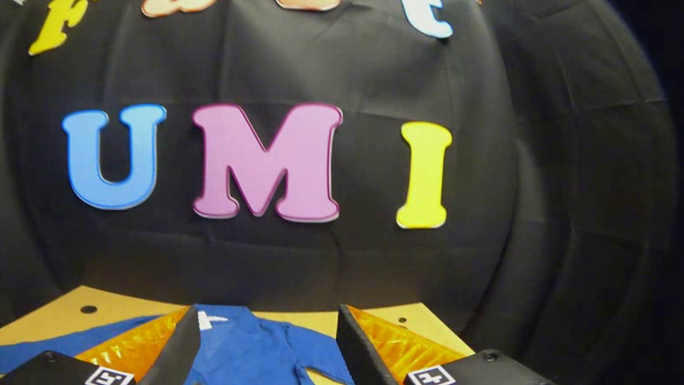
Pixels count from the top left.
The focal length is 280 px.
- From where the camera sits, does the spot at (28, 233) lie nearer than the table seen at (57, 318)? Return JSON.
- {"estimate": false}
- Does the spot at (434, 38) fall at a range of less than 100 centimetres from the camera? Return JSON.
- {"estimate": true}
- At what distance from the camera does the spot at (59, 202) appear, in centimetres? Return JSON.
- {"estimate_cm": 43.4}
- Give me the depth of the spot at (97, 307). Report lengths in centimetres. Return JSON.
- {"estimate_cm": 45.4}
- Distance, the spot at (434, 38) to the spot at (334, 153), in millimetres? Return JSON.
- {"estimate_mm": 540}
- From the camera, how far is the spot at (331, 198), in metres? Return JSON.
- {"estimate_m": 0.624}
